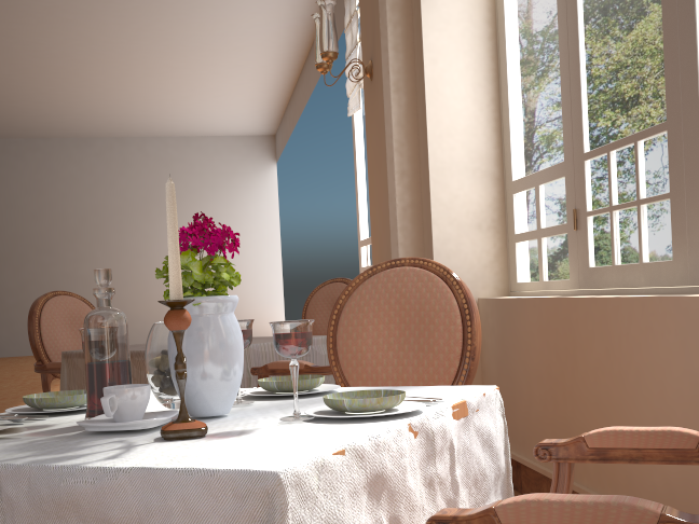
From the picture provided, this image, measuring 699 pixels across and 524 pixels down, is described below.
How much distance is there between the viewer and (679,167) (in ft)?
8.95

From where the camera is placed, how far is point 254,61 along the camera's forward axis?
13.0 metres

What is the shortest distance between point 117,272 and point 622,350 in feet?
53.8

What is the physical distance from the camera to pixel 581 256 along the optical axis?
348cm

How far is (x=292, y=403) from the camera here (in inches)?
60.4

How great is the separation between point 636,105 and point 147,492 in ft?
7.92

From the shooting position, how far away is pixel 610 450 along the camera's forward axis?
4.63 feet

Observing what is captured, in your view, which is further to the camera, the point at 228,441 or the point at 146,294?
the point at 146,294

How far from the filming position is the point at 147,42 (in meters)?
11.9

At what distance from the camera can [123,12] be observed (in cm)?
1068

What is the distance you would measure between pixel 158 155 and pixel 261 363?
1546cm

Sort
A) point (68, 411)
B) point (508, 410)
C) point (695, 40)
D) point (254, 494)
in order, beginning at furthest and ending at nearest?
point (508, 410) → point (695, 40) → point (68, 411) → point (254, 494)

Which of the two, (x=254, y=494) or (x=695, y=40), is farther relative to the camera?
(x=695, y=40)

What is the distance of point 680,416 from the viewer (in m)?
2.46

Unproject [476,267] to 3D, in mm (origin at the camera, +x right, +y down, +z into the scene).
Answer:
(579, 27, 4340)

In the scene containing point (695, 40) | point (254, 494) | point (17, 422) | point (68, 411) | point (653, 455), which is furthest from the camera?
point (695, 40)

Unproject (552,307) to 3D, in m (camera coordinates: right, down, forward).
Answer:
(0.73, 0.16, 3.38)

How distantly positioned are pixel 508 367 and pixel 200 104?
1251cm

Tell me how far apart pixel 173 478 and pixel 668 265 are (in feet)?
7.06

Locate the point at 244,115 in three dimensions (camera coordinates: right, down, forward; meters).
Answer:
(-1.79, -2.50, 16.81)

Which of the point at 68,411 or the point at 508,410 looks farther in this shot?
the point at 508,410

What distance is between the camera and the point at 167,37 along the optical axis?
11716 millimetres

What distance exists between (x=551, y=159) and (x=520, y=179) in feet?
1.21
